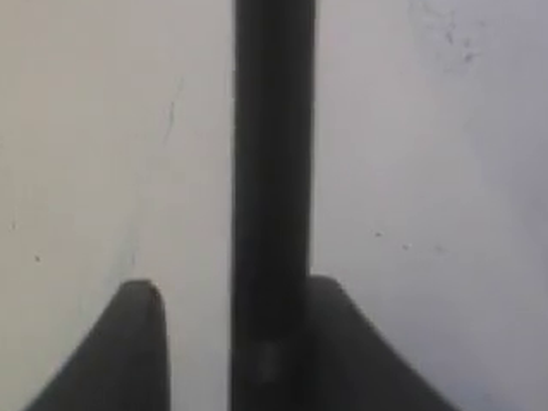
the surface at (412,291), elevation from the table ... 0.0 cm
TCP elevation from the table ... 4.7 cm
